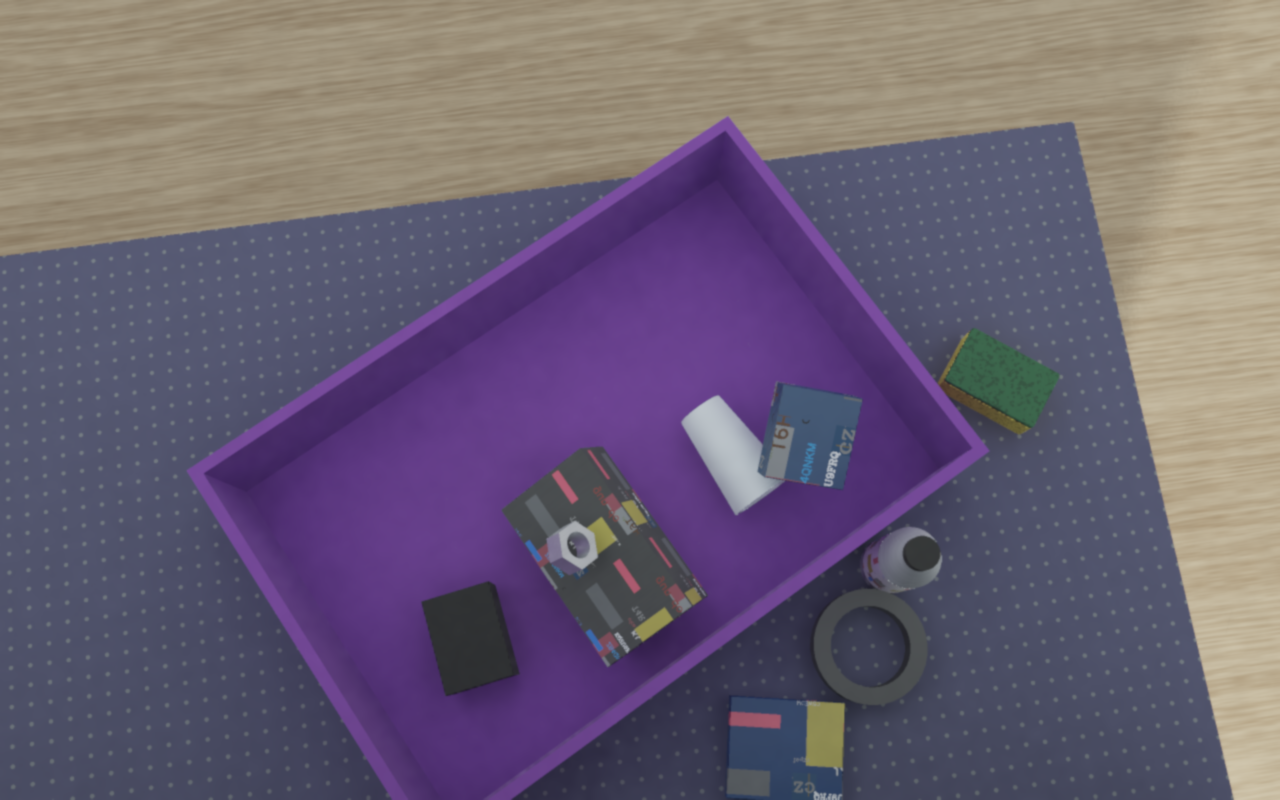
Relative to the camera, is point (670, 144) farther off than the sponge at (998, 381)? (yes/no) yes
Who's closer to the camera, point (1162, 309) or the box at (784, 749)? the box at (784, 749)
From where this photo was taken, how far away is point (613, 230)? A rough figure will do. 1.15 m
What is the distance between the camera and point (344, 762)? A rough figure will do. 1.09 m
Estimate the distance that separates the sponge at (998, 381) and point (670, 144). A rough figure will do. 1.09 m
